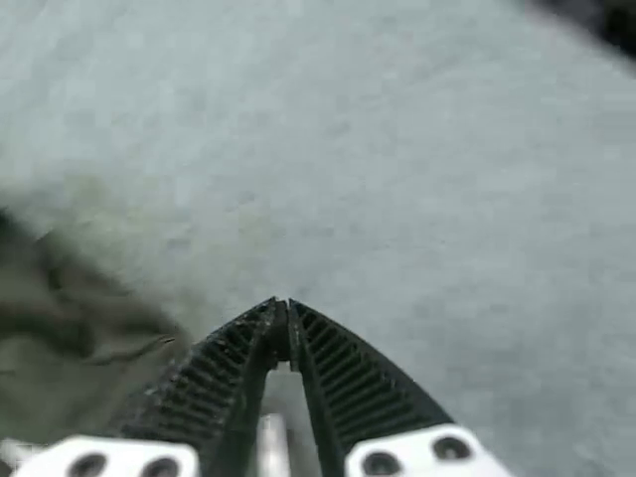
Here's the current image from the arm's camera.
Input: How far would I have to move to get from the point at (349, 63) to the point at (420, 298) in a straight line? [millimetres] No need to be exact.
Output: 153
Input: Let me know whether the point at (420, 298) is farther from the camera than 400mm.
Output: No
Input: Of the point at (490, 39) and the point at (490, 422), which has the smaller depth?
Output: point at (490, 422)
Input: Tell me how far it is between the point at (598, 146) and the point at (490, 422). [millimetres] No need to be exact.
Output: 182
